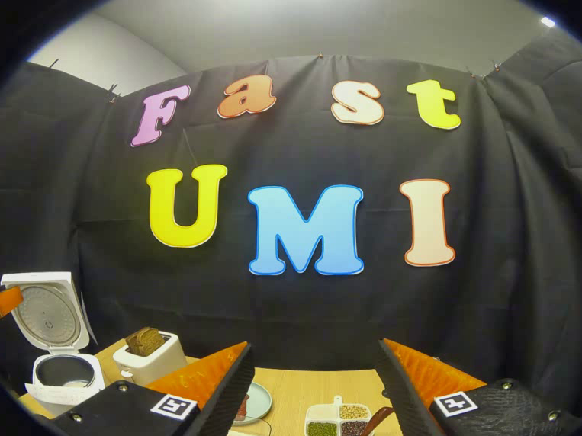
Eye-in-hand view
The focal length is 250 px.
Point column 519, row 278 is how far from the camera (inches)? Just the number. 20.5
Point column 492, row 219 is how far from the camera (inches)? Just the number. 24.2
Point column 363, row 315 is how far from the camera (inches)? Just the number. 25.7
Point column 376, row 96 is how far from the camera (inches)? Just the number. 30.5
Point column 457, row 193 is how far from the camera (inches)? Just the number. 26.5
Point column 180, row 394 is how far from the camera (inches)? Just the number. 2.6
